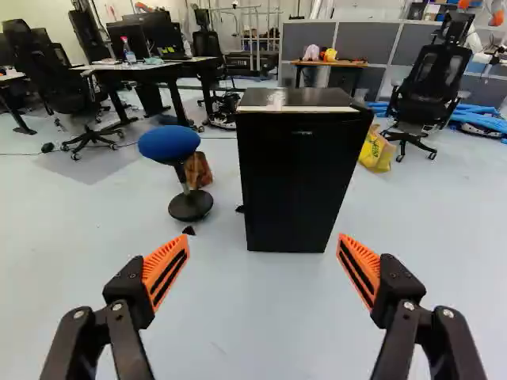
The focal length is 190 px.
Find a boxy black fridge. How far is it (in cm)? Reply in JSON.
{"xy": [301, 174], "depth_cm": 75.7}
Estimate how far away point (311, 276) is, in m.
0.99
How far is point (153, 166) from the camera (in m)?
1.85
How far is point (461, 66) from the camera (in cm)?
143.0
